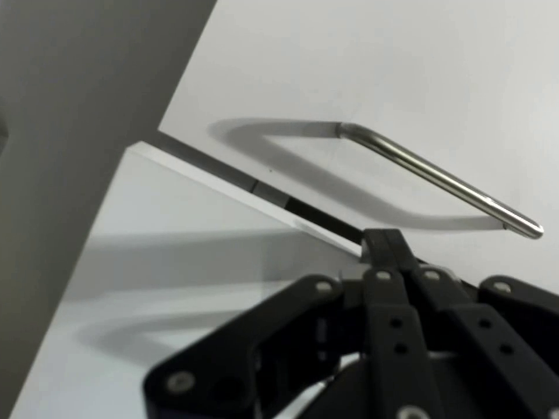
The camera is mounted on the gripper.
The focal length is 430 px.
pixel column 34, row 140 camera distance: 51.2 centimeters
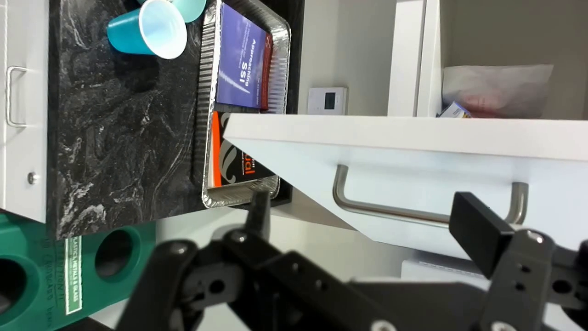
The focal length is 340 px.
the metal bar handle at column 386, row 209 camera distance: 20.6 centimeters
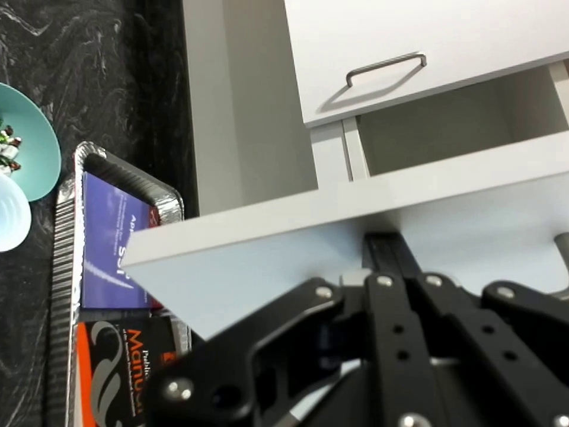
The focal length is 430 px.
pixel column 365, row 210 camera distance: 16.0 centimeters
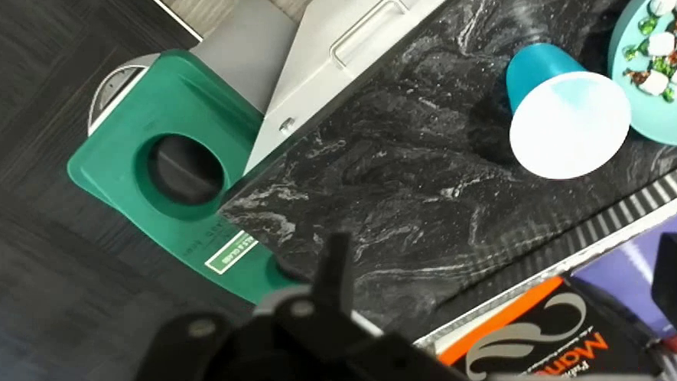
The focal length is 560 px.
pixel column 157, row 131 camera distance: 88.3 centimeters
